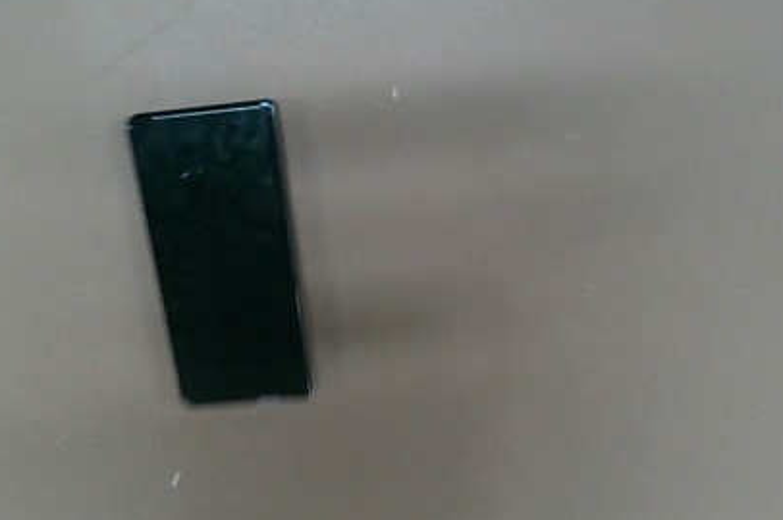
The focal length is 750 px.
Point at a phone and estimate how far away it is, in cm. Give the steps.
Position in the image: (215, 191)
Edge pixels: (201, 108), (238, 400)
Apparent size = √((238 − 201)² + (400 − 108)²) = 294 px
True size ≈ 15.6 cm
Distance from the camera = focal length × true size / apparent size = 750 × 15.6 / 294 = 39.8 cm
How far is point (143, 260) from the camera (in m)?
0.39
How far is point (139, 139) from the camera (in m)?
0.36
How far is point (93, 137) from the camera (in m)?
0.36
